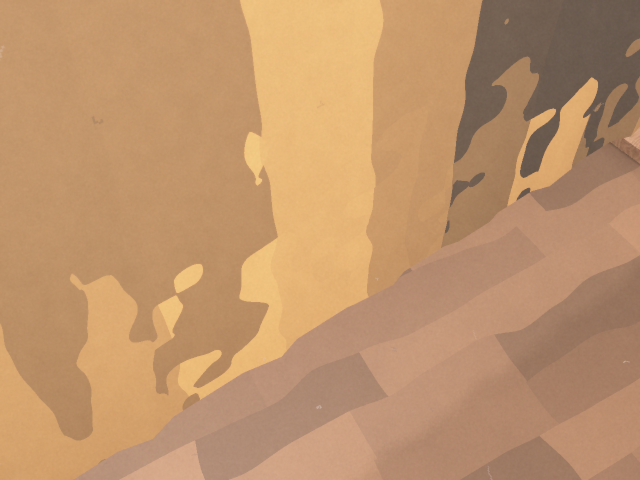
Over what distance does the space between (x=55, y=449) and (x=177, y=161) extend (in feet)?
0.345

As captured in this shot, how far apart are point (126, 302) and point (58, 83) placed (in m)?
0.072

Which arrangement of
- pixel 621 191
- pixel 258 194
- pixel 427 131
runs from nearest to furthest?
pixel 258 194 → pixel 427 131 → pixel 621 191

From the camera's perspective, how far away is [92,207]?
6.52 inches

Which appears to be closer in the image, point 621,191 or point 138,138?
point 138,138

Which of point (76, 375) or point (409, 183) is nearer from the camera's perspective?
point (76, 375)

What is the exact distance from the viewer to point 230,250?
21.0 centimetres

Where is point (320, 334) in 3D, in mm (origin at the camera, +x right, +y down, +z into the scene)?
(0, 45, 341)

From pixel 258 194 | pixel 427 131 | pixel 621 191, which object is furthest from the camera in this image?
pixel 621 191

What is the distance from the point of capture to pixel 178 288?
0.677 feet

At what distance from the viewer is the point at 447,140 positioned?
0.244 metres

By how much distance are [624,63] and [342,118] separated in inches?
5.85

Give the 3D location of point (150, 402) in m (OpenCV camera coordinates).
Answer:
(-0.054, 0.052, 0.232)

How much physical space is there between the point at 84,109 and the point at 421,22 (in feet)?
0.309

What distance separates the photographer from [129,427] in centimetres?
23.4

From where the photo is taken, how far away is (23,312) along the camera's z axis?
17.5 centimetres

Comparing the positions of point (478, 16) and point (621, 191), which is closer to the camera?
point (478, 16)

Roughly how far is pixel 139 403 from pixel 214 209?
0.074m

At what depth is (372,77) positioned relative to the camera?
198 mm

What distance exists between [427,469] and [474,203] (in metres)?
0.112

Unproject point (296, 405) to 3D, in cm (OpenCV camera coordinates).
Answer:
(-1.0, 7.3, 31.9)

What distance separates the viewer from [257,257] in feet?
0.714

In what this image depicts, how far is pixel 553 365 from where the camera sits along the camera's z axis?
330 millimetres
